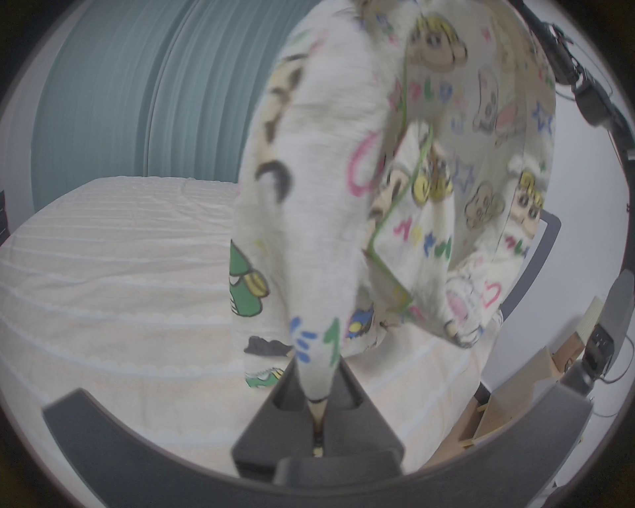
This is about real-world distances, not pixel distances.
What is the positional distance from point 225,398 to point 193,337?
9.2 centimetres

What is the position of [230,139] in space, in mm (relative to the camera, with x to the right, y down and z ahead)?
(-689, -915, 1128)

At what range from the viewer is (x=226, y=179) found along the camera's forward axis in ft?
4.203

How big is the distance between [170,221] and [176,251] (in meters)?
0.191

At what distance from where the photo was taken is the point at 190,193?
66.7cm

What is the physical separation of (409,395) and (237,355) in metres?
0.247

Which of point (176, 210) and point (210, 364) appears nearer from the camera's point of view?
point (210, 364)

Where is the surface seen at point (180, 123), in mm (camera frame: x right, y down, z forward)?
(-1030, -986, 877)

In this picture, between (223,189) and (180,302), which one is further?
(223,189)

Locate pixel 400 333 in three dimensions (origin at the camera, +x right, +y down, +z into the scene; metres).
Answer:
(0.164, 0.156, 0.296)

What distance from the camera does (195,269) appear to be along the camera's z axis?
0.288m

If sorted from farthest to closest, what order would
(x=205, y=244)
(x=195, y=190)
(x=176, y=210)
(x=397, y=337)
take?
(x=195, y=190), (x=176, y=210), (x=205, y=244), (x=397, y=337)

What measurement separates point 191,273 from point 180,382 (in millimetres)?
200

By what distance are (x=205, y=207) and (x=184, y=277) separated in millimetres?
410

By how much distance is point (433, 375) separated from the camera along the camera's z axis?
0.716ft

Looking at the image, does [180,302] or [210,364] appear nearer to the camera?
[210,364]

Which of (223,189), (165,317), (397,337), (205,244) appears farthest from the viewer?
(223,189)

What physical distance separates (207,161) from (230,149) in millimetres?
206

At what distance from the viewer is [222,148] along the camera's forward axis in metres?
1.139

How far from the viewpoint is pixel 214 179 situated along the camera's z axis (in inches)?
48.66

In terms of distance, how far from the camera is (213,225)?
46.0cm

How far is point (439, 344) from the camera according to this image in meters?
0.284

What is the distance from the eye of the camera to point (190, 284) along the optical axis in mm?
254
